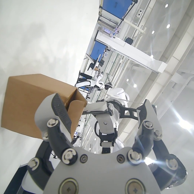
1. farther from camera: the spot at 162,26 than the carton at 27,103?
yes
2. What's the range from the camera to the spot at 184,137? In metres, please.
3.230 metres
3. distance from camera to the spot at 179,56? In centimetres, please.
359.9 centimetres
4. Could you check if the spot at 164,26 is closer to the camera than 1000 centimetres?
yes
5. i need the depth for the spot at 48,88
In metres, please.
0.128 metres
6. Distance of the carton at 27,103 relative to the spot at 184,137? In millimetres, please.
5170 millimetres
